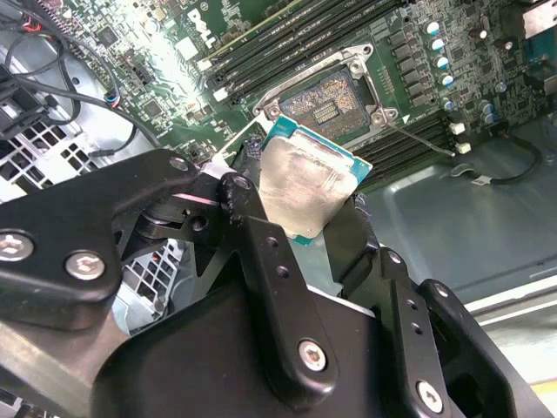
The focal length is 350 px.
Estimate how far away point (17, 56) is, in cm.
25.7
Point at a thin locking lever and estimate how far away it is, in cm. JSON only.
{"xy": [419, 140], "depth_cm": 29.1}
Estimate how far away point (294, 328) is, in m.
0.07
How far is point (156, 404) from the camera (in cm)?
5.0
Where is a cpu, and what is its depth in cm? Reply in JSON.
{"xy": [305, 185], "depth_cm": 14.3}
